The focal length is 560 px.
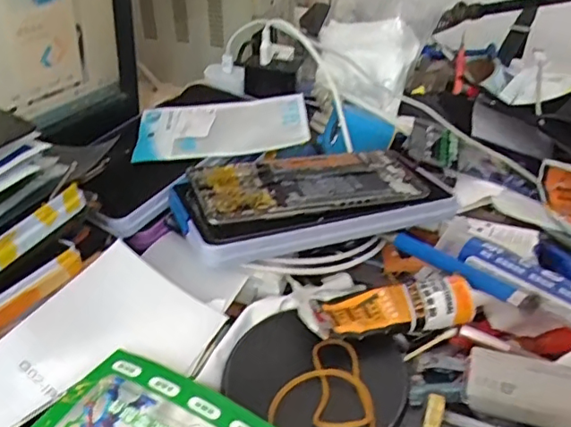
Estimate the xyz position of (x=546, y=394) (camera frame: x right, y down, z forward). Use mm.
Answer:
(131, 91, 280)

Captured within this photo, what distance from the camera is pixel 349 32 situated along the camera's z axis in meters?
0.577

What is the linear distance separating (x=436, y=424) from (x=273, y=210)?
16.0 cm

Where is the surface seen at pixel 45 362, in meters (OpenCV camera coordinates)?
(-0.122, 0.076, 0.283)

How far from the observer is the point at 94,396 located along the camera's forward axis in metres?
0.271

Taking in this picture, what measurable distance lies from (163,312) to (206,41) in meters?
0.379

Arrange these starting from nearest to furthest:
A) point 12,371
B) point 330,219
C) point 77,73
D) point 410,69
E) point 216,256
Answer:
point 12,371 → point 216,256 → point 330,219 → point 77,73 → point 410,69

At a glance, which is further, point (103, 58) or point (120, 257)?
point (103, 58)

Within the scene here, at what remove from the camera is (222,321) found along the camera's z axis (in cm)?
32.8

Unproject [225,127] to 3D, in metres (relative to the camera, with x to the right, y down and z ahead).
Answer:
(-0.049, -0.071, 0.459)

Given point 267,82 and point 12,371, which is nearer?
point 12,371

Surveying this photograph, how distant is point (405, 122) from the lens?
54.5 centimetres

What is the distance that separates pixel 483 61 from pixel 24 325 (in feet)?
1.728

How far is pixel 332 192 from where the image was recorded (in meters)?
0.385

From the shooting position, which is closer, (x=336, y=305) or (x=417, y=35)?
(x=336, y=305)

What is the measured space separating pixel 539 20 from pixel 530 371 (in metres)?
0.479

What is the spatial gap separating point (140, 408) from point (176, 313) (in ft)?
0.229

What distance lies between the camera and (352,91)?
22.50 inches

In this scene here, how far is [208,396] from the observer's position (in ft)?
0.906

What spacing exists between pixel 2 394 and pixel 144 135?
24.4 centimetres

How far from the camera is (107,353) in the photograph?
30.2cm

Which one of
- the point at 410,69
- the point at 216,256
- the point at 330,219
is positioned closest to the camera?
the point at 216,256

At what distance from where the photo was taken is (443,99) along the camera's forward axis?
57.3 cm
